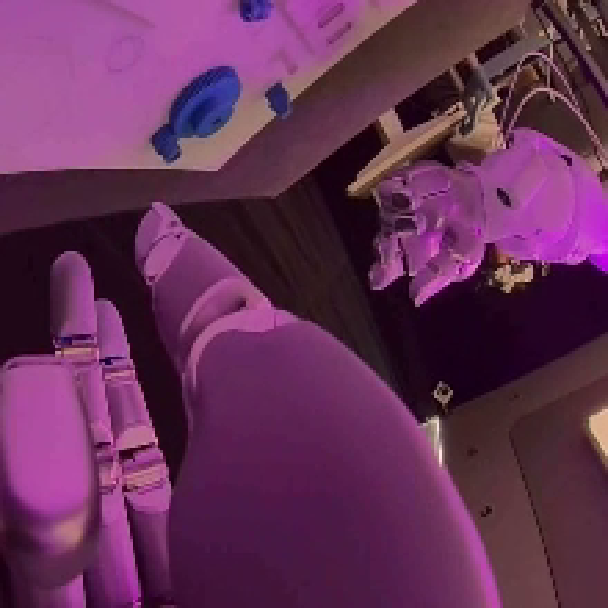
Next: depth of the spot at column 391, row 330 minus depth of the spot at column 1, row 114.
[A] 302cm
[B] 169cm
A
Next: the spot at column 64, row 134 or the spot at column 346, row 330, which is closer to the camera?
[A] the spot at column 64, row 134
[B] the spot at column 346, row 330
A
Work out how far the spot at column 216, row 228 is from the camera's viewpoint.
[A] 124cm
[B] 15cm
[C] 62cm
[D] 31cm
A
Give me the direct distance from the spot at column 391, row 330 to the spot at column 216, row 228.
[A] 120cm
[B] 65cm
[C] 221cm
C
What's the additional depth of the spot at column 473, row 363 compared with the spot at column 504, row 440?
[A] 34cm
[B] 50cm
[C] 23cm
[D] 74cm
D
